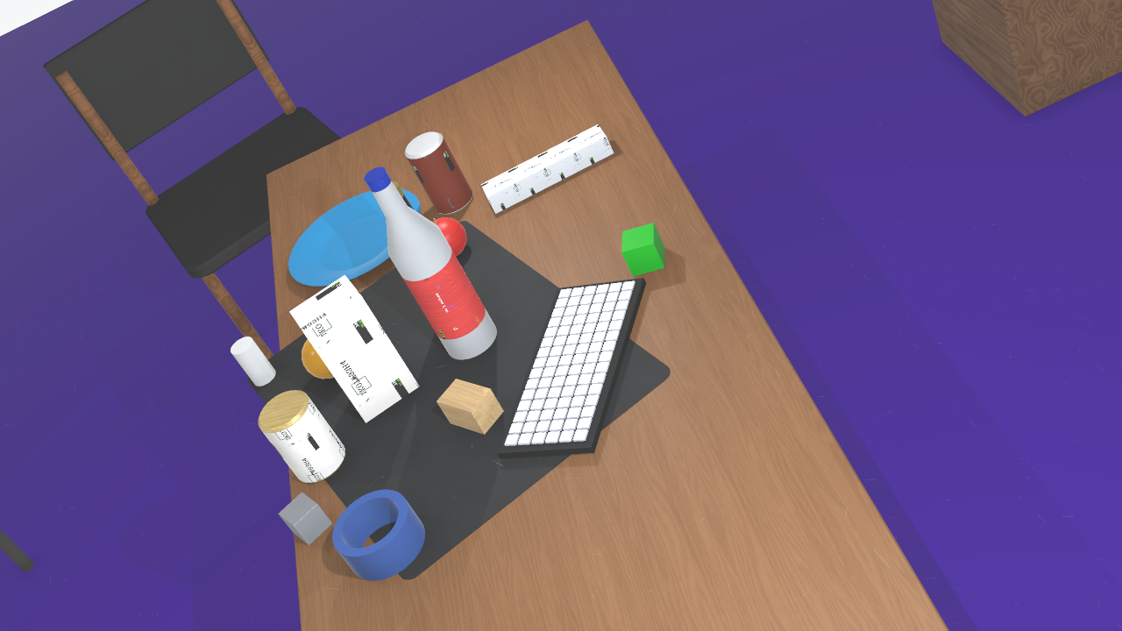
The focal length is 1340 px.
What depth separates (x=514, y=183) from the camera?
2.076 meters

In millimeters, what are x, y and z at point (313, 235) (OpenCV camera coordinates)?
(-414, -134, 2240)

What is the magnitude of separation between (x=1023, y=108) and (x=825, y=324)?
68.1 cm

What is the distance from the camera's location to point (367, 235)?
2.191 meters

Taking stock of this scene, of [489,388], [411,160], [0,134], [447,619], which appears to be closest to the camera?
[447,619]

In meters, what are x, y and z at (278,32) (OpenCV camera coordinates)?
(-1.008, -1.008, 4.781)

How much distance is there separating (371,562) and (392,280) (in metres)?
0.602

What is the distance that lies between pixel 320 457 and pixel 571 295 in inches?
15.77

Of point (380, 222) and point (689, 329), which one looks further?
point (380, 222)

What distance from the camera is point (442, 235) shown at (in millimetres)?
1766

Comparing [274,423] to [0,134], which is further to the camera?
[0,134]

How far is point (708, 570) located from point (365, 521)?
0.460 metres

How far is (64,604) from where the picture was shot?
2.882m

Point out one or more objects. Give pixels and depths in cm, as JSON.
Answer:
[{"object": "block", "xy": [470, 406], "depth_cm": 170.8}, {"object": "cylinder", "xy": [252, 361], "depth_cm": 196.9}]

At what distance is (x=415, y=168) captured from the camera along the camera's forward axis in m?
2.096

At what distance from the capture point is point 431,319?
181.7 cm

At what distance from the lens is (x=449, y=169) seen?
2102 mm

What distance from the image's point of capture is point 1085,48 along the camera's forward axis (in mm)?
2775
